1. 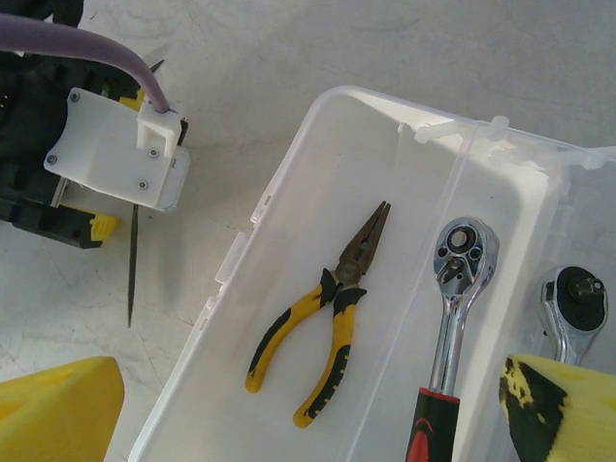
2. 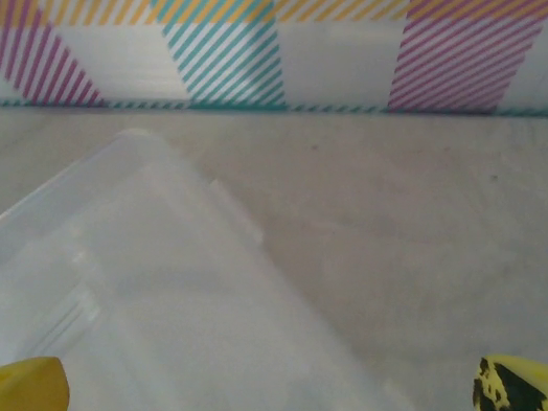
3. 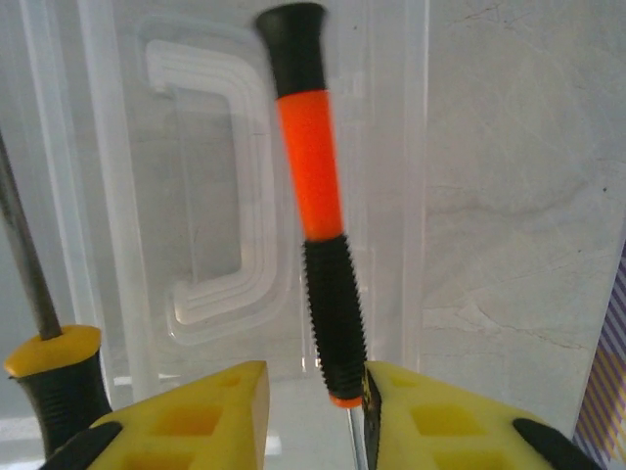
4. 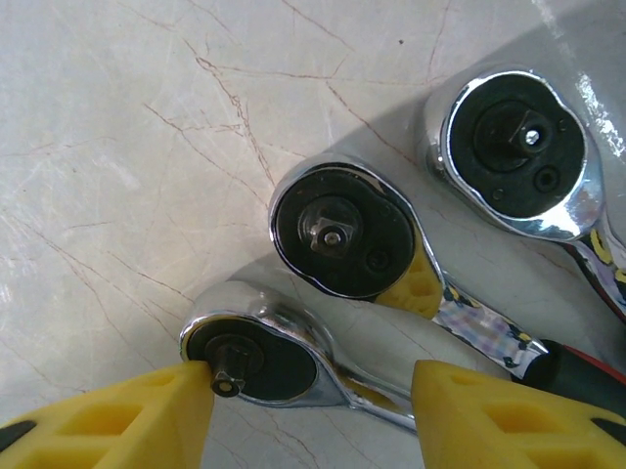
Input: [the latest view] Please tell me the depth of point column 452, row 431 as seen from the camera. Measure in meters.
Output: approximately 0.069 m
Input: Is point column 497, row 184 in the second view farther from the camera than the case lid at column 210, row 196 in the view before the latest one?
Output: yes
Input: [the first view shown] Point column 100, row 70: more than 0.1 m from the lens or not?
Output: yes
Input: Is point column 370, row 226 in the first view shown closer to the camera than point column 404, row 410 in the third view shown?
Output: no
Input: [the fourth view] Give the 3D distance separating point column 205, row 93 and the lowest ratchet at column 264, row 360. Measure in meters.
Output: approximately 0.059 m
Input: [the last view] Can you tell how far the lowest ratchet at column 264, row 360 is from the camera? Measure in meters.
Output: approximately 0.087 m
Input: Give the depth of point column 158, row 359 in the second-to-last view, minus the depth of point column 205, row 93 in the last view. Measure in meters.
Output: 0.125 m
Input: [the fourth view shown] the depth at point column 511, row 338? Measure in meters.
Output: approximately 0.099 m
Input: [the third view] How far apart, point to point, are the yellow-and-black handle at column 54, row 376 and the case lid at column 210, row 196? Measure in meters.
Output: approximately 0.125 m
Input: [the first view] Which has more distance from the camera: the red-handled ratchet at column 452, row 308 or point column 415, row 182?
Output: point column 415, row 182
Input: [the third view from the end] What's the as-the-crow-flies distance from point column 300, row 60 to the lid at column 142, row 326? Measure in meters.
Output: approximately 0.234 m
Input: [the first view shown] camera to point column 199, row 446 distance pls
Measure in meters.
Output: approximately 0.253 m
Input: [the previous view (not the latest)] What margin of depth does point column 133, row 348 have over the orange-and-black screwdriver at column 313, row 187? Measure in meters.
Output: approximately 0.112 m
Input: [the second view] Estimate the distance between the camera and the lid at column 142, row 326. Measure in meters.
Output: approximately 0.292 m
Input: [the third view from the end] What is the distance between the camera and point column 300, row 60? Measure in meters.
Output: approximately 0.324 m
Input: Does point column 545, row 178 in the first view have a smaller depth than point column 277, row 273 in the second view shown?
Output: yes
